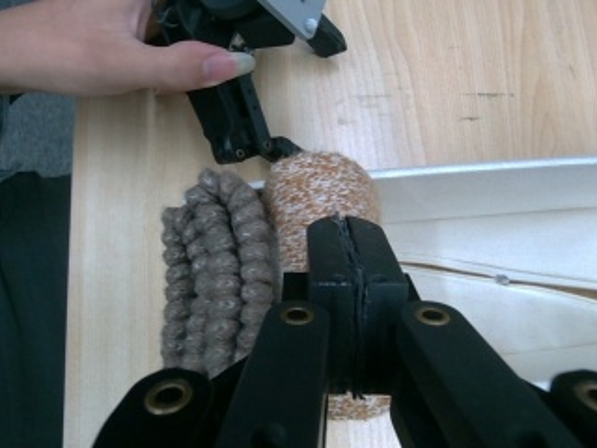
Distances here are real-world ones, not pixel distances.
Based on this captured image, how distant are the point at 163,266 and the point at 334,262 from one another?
0.211 metres

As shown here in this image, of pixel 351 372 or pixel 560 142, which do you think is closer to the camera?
pixel 351 372

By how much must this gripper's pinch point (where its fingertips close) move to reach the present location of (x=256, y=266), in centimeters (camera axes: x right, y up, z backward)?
(-2.9, -0.9, -5.7)

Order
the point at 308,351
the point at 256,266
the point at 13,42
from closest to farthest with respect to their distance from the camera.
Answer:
the point at 308,351
the point at 256,266
the point at 13,42

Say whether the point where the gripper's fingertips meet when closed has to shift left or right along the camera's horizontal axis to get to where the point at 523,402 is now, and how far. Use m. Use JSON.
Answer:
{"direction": "right", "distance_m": 0.019}

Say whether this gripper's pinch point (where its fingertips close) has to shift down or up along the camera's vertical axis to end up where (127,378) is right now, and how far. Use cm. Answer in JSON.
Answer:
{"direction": "down", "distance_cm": 9.0}

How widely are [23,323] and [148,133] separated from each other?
7.33 inches

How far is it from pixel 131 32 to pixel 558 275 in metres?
0.303

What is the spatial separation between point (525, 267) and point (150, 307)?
254 mm

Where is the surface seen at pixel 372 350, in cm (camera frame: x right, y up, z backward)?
(1.5, -2.6, -8.2)

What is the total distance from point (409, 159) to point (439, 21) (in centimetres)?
12.1

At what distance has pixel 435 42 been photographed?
0.314 m

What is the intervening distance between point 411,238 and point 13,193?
14.07 inches

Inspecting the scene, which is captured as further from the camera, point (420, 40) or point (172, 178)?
point (420, 40)

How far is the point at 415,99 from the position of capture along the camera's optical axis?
0.303 m

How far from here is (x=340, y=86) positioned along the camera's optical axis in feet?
0.999

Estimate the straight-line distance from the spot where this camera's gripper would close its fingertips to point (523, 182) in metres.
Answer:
0.152

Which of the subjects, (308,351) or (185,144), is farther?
(185,144)

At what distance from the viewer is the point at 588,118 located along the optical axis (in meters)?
0.307

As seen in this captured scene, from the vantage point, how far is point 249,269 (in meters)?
0.168

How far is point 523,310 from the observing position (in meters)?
0.265

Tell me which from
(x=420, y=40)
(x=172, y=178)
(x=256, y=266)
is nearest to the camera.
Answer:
(x=256, y=266)

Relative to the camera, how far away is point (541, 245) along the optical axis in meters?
0.274

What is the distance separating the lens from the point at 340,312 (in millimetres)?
82

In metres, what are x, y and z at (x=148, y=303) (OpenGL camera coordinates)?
(-0.100, -0.053, -0.270)

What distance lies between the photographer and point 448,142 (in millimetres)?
296

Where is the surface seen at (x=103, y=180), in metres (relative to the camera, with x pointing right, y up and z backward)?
(-0.137, 0.031, -0.286)
